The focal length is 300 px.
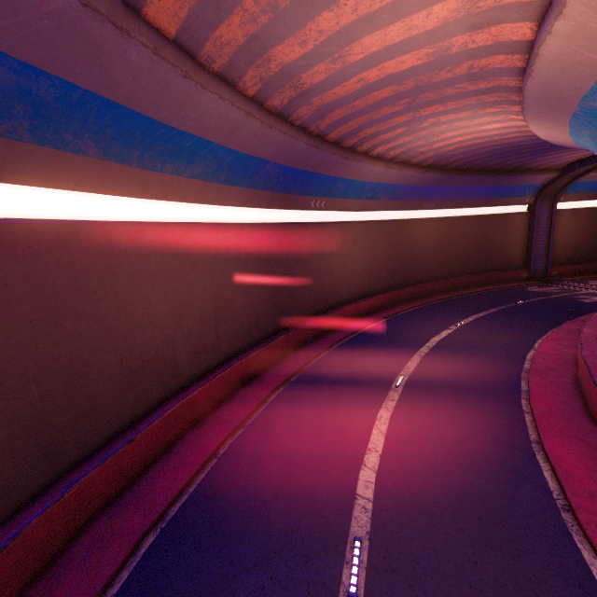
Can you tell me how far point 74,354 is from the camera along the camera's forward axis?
25.9 feet

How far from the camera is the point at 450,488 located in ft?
26.6

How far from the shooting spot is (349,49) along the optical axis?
8.57 meters

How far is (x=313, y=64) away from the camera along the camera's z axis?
29.7ft

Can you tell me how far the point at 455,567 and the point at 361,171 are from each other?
62.6 ft

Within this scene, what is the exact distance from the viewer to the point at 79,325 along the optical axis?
8.03m

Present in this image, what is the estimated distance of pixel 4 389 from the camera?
255 inches

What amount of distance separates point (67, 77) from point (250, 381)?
40.8 ft

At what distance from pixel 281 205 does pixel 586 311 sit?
23.8 m

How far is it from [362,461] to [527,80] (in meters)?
12.6

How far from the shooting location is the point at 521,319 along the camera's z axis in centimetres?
2133

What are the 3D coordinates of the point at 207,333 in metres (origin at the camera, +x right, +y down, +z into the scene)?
(-3.93, 1.51, 12.91)

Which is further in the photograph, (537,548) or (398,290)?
(398,290)

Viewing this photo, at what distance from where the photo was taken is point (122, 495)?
846 centimetres

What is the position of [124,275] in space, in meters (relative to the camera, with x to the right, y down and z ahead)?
(-5.44, -0.71, 9.33)

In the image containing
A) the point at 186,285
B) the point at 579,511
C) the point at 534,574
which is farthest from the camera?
the point at 186,285

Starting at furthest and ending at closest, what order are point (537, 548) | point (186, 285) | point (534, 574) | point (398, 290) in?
point (398, 290), point (186, 285), point (537, 548), point (534, 574)

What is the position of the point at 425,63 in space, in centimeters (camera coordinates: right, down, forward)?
(407, -749, 953)

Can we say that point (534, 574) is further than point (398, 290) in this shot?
No

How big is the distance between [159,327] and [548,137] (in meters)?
20.0

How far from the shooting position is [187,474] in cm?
908

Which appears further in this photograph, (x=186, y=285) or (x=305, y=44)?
(x=186, y=285)

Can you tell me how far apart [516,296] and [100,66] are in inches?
1302
